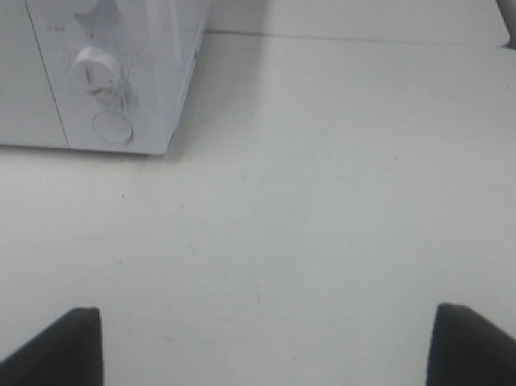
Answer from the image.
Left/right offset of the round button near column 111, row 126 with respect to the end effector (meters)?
The lateral shift required before the jaws line up with the round button near column 111, row 126 is 0.132 m to the left.
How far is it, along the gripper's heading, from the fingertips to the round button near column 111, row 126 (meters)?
The approach-axis offset between the TCP and the round button near column 111, row 126 is 0.409 m.
